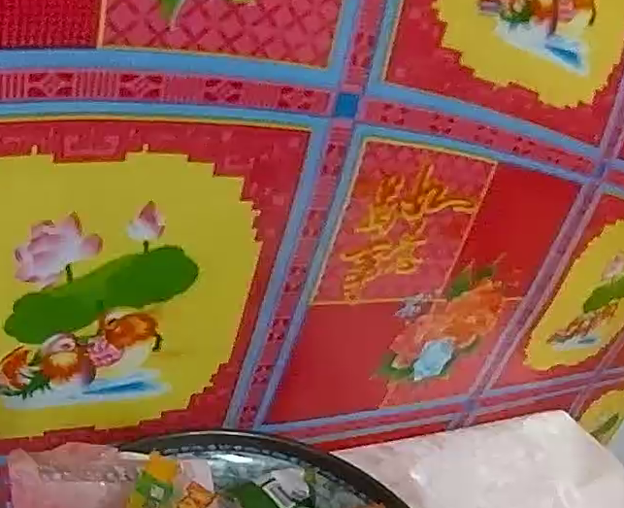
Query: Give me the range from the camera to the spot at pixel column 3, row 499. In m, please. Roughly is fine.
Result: About 0.15m.
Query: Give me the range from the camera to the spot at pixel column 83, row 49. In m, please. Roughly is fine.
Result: About 0.13m.
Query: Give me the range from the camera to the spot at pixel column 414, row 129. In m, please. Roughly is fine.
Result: About 0.19m.
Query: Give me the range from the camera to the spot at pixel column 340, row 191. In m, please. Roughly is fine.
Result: About 0.19m.
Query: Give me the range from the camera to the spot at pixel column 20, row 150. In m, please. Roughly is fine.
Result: About 0.13m.
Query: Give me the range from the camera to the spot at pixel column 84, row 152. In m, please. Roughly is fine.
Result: About 0.14m.
